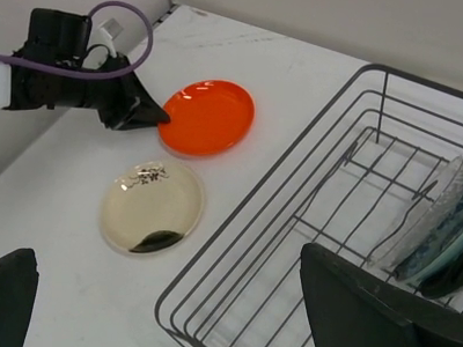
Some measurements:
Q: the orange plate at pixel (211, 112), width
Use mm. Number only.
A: 132
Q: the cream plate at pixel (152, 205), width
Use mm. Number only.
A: 153
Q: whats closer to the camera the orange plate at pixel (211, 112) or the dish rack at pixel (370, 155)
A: dish rack
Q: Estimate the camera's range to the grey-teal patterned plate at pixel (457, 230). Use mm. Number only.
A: 393
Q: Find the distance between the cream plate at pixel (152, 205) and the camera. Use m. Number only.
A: 0.652
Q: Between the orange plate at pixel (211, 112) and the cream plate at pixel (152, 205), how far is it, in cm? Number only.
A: 18.0
